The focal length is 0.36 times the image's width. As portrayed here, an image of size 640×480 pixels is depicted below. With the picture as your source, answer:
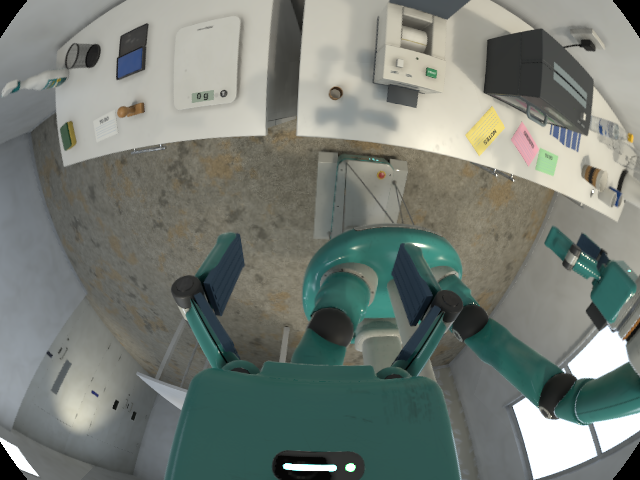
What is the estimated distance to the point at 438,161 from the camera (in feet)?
4.156

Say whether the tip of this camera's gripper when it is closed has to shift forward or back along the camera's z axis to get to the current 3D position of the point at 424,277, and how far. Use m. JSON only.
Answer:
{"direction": "back", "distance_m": 0.032}

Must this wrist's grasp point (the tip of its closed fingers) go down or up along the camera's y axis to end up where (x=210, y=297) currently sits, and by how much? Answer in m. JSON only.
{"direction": "down", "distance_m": 0.018}

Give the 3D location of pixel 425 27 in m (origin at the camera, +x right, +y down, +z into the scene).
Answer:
(0.214, -0.431, 0.282)

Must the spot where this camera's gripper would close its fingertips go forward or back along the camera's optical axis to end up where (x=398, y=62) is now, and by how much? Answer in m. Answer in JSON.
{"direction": "forward", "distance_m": 0.159}

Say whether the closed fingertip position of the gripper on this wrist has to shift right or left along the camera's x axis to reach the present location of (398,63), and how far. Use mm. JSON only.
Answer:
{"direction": "right", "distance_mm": 136}

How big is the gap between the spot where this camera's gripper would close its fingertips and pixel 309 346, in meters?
0.314

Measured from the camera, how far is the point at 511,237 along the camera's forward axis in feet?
5.113

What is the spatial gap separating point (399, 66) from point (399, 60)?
0.012 m

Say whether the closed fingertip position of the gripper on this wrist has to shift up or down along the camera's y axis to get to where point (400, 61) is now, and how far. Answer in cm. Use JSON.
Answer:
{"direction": "up", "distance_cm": 31.9}

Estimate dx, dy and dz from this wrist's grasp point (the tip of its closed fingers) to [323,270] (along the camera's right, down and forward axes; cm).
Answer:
(1.0, 7.3, 47.3)

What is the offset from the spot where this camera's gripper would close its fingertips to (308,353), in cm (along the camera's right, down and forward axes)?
(-2.0, 19.3, 23.5)

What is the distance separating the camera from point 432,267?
603mm

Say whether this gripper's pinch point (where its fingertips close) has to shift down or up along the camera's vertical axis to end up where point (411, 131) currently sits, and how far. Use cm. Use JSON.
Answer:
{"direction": "up", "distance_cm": 26.2}

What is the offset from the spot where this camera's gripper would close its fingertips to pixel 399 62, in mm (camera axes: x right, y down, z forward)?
(138, -317, 159)

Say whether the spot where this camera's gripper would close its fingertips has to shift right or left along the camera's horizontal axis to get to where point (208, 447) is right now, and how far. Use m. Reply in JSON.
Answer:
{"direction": "left", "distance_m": 0.024}

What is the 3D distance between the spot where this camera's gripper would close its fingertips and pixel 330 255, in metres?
0.462

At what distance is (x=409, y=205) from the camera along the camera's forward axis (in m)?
1.441
